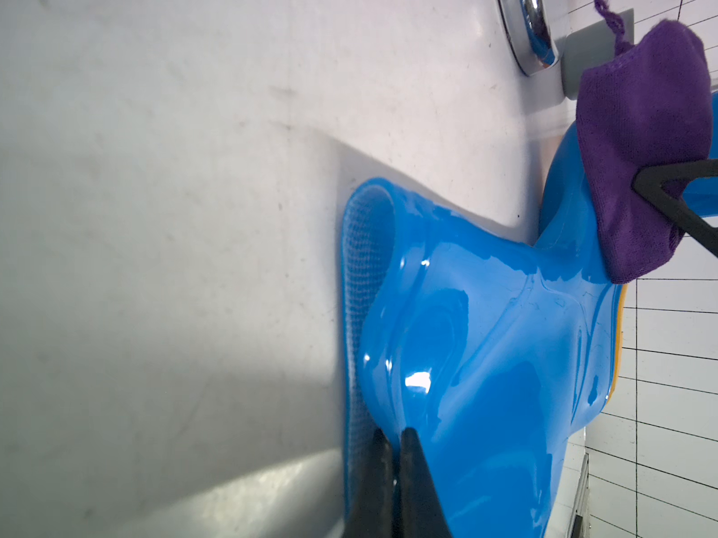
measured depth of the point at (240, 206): 68 millimetres
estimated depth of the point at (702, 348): 504 millimetres
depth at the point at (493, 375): 130 millimetres
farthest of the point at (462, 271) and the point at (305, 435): the point at (462, 271)
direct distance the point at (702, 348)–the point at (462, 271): 734 millimetres
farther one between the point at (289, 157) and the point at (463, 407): the point at (463, 407)
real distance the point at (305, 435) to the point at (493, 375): 88 millimetres
